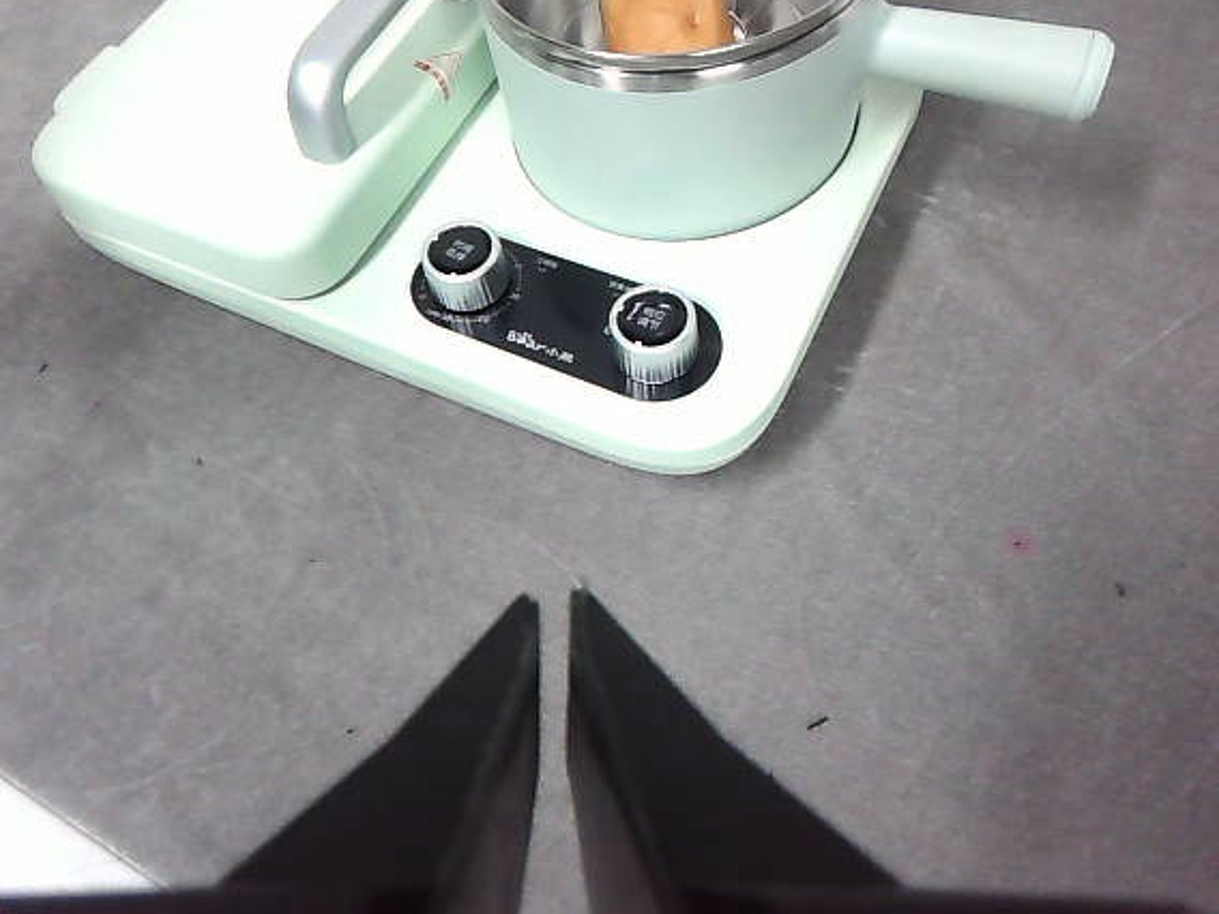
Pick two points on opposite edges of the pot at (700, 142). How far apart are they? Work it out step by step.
Real size: about 21.9 cm
Edges: (494, 62), (1110, 62)
Apparent size = 1110 - 494 = 616 px
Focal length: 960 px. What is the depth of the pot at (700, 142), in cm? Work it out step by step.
Depth = focal length * real size / apparent size = 960 * 21.9 / 616 = 34.1 cm
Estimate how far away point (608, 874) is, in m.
0.093
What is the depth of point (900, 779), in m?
0.335
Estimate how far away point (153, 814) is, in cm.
36.4
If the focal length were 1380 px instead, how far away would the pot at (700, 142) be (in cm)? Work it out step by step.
Depth = focal length * real size / apparent size = 1380 * 21.9 / 616 = 49.1 cm
